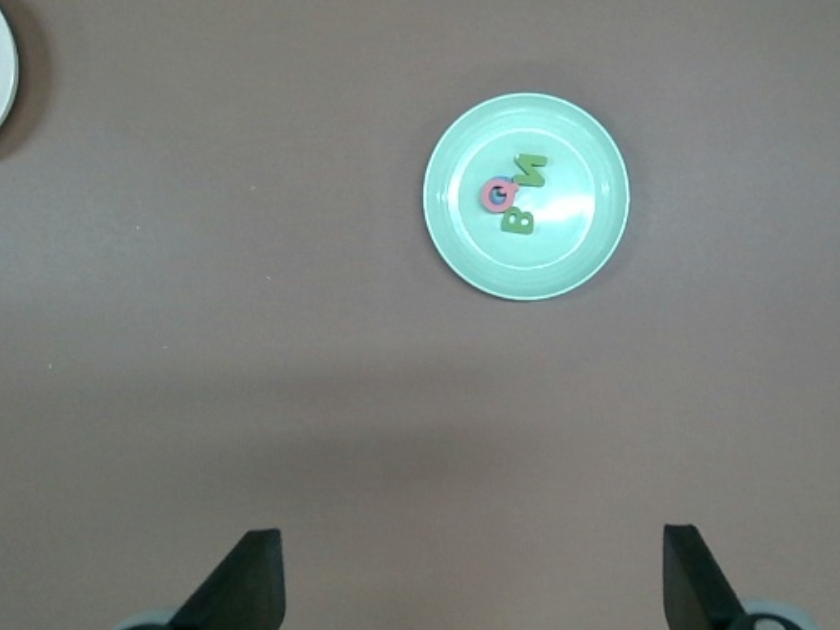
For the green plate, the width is 0.199m.
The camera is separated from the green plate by 0.636m.
